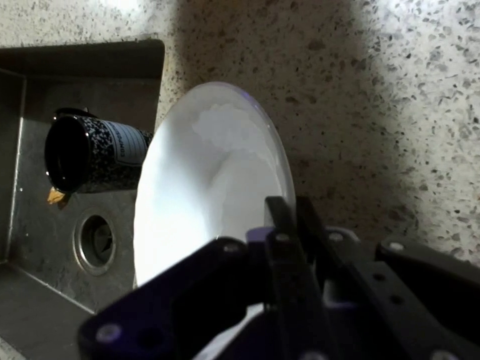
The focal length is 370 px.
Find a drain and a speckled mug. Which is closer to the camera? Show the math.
Drain: at (95, 244), depth: about 64.6 cm
Speckled mug: at (95, 148), depth: about 37.6 cm
Comparison: 37.6 < 64.6
Closer to the camera: speckled mug
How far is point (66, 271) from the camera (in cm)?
64.7
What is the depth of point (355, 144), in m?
0.229
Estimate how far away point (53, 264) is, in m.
0.671
